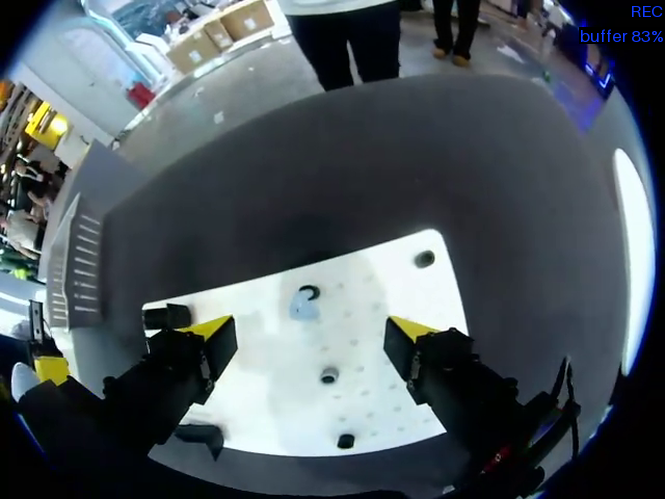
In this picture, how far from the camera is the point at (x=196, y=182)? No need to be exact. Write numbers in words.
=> two hundred thirteen millimetres
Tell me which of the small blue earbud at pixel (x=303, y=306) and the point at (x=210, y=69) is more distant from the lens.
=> the point at (x=210, y=69)
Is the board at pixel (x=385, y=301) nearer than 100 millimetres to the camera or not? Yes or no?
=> no
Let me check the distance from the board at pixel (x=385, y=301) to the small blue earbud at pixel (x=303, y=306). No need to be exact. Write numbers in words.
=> fifty-four millimetres
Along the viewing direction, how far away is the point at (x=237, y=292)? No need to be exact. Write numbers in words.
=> one hundred sixty millimetres
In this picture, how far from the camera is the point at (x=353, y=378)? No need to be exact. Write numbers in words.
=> one hundred twenty-five millimetres
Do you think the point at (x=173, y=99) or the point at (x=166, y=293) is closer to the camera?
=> the point at (x=166, y=293)
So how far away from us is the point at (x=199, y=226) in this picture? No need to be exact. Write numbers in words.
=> one hundred ninety-three millimetres
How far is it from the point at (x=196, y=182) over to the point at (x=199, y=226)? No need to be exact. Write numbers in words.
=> sixty millimetres
